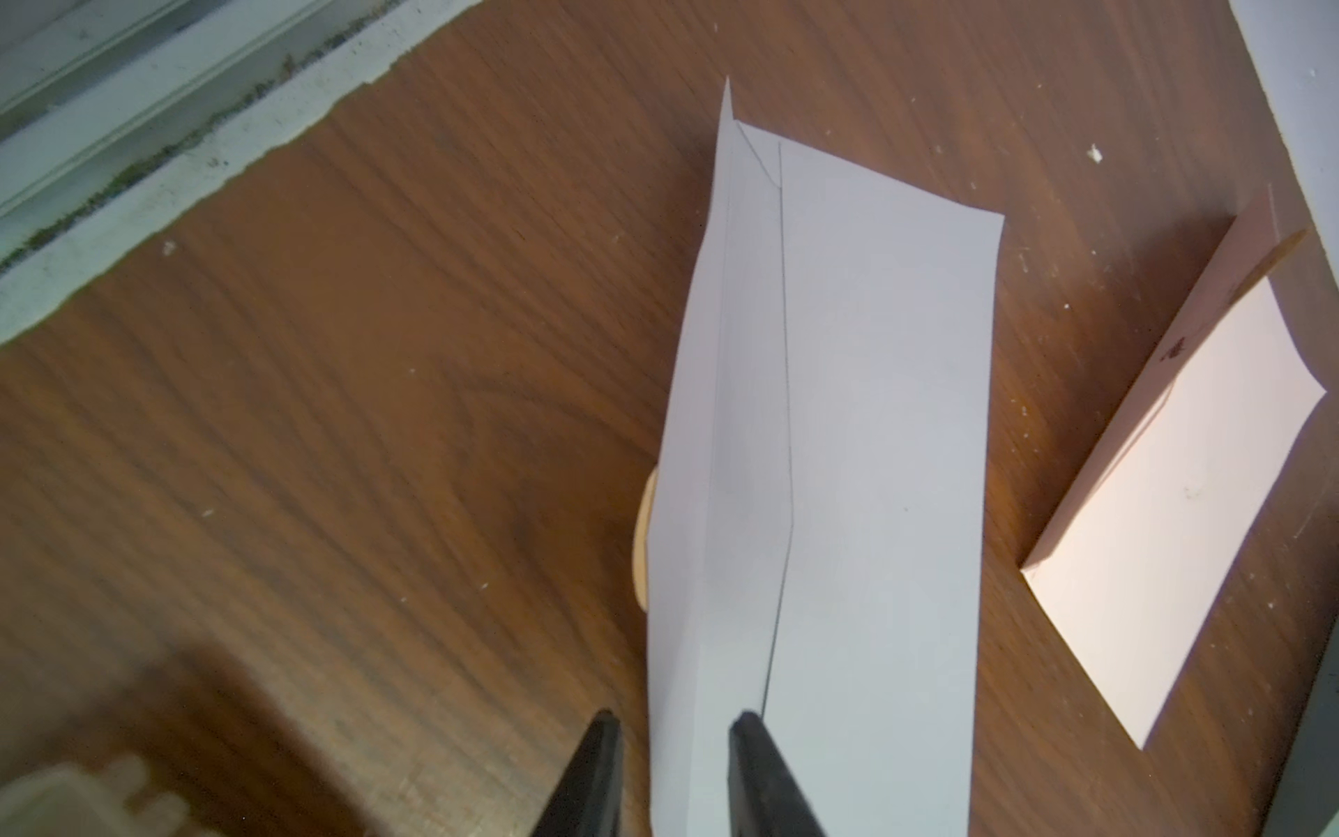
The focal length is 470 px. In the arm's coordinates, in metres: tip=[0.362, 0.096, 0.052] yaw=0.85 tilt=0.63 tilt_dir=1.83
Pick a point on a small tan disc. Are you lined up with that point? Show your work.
Small tan disc: at (641, 552)
Spot straight below the gripper: (622, 660)
Error right in the image ≈ 0.005 m
Error up in the image ≈ 0.027 m
Image right, in the arm's axes = (cos(yaw), sin(yaw)) = (cos(0.85), sin(0.85)) = (0.660, 0.751)
Image up, in the arm's axes = (-sin(yaw), cos(yaw)) = (-0.751, 0.660)
Move = error right × image right + error up × image up = 0.005 × (0.660, 0.751) + 0.027 × (-0.751, 0.660) = (-0.017, 0.022) m
Target = tip + move = (0.362, 0.096) + (-0.017, 0.022) = (0.345, 0.118) m
Distance to move = √((-0.017)² + 0.022²) = 0.028 m
Lined up (within 0.02 m)? 0.028 ≥ 0.02, so no
